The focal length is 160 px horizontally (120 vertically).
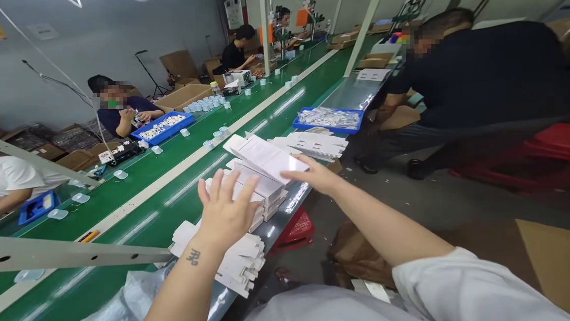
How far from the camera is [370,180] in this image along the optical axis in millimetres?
1869

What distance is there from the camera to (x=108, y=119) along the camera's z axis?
2.696 feet

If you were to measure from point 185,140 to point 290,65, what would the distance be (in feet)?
6.901

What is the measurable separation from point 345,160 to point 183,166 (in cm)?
165.3

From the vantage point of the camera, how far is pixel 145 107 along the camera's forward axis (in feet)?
3.639

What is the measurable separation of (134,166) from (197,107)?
87.1 centimetres

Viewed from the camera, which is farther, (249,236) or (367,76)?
(367,76)

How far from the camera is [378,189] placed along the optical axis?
1.857m

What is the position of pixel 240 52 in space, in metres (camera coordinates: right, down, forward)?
(-0.519, -1.748, 1.897)

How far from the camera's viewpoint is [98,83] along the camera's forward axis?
25.97 inches

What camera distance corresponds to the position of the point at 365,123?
73.30 inches

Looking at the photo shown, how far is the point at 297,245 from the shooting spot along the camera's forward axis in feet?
3.827

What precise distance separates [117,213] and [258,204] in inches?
32.76

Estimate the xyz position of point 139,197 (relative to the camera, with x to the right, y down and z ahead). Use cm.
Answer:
(-72.1, 25.7, 63.8)

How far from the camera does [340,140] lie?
0.901 metres

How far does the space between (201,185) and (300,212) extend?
2.685 feet

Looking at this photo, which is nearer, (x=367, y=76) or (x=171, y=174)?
(x=171, y=174)

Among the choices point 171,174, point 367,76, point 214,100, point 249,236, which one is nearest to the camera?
point 249,236

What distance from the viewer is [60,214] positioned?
50.8cm

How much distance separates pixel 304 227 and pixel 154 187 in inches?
32.58

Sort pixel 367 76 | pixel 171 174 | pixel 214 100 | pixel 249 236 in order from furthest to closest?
pixel 367 76
pixel 214 100
pixel 171 174
pixel 249 236

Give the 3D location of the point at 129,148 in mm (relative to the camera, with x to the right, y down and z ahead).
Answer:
(-1055, -110, 838)
